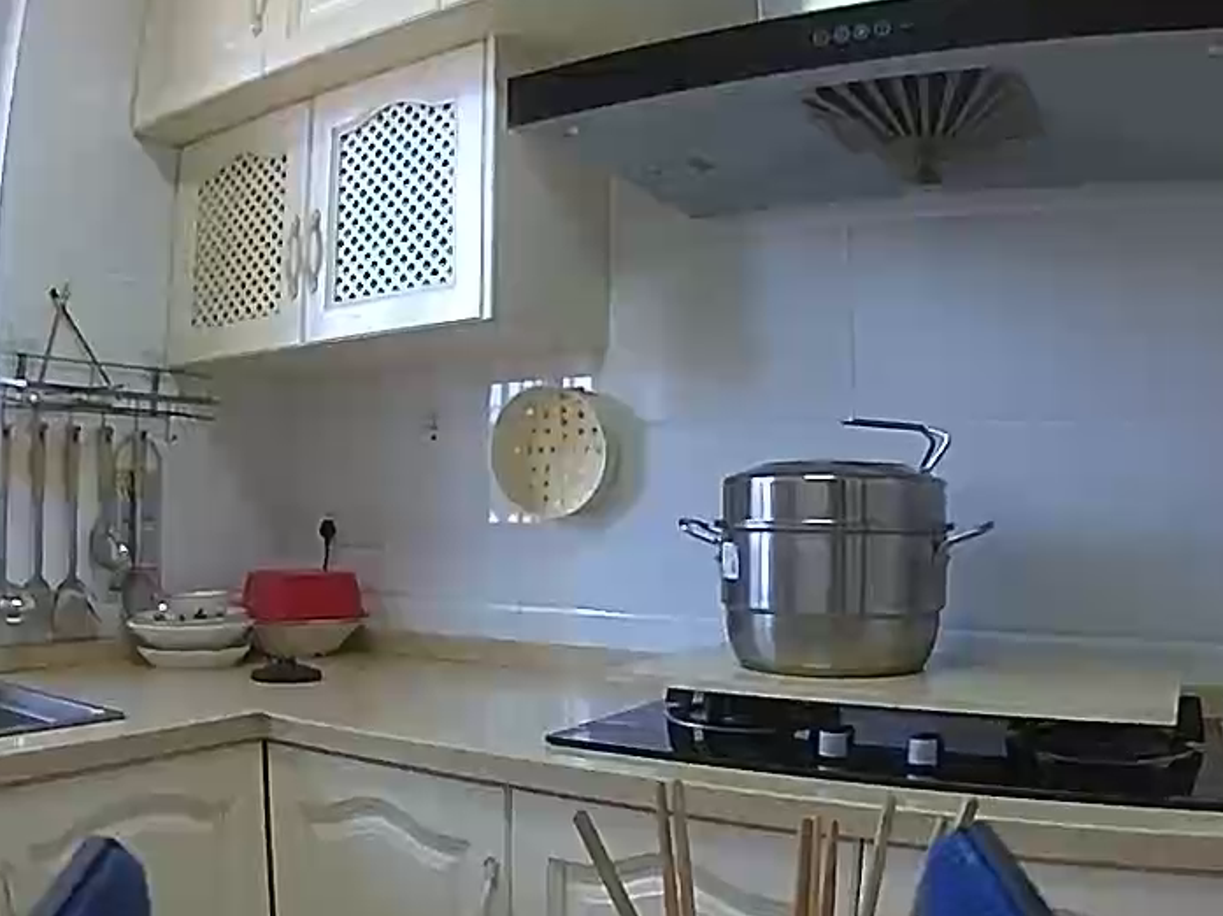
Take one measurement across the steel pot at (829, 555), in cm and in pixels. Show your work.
Physical size ≈ 27.8 cm
Edge pixels: (727, 617), (944, 515)
Size in pixels = sqrt((944 - 727)^2 + (617 - 515)^2) = 240 px
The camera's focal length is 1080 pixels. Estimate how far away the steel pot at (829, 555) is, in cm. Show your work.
Depth = focal length * physical size / size in pixels = 1080 * 27.8 / 240 = 125.1 cm
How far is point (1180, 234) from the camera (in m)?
1.221
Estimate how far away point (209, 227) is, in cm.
179.2
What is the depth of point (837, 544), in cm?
114.4
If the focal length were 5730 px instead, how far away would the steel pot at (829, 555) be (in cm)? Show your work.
Depth = focal length * physical size / size in pixels = 5730 * 27.8 / 240 = 663.7 cm
